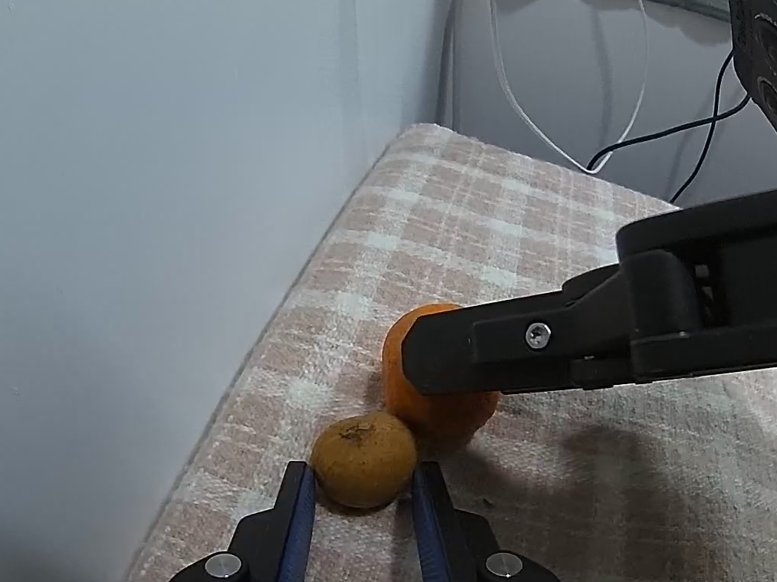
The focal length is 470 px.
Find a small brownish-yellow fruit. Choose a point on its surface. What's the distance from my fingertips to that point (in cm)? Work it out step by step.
Where the fingertips would meet: pixel (363, 478), depth: about 13.1 cm
Small brownish-yellow fruit: pixel (362, 459), depth: about 11.5 cm
Forward = object depth - fingertip depth = 11.5 - 13.1 = -1.6 cm
Right of the fingertips: about 0.0 cm
Down from the fingertips: about -0.9 cm
Distance = sqrt(forward^2 + right^2 + down^2) = sqrt((-1.6)^2 + 0.0^2 + (-0.9)^2) = 1.8 cm
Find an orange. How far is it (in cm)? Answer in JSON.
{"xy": [442, 418], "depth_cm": 11.6}
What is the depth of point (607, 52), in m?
0.304
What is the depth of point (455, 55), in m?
0.357
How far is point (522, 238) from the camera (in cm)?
20.3
